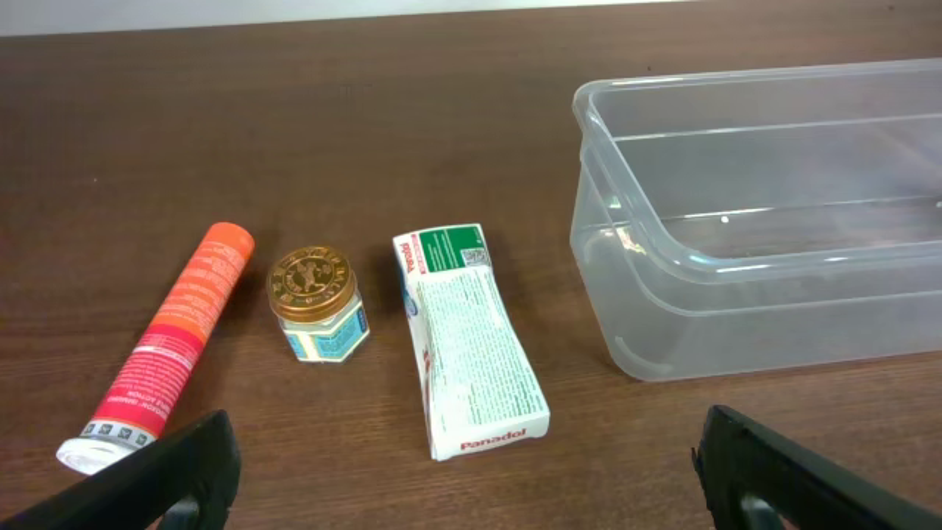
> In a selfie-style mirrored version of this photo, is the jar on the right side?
yes
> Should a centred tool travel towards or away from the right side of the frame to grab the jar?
away from
